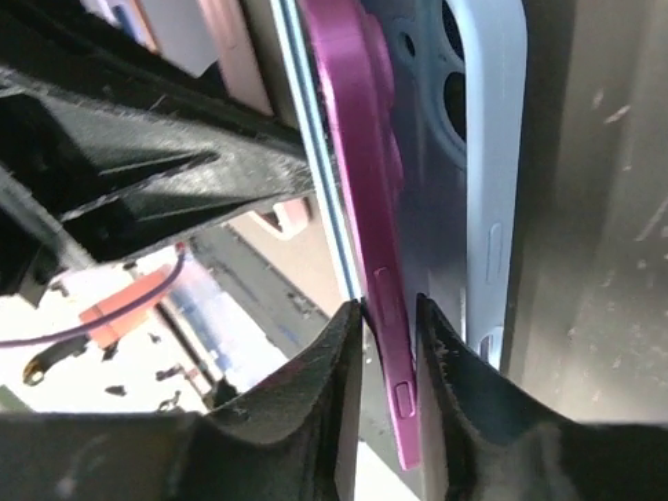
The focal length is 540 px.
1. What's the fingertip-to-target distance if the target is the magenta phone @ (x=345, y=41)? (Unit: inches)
Straight-line range from the fingertips to the magenta phone @ (x=345, y=41): 3.2 inches.
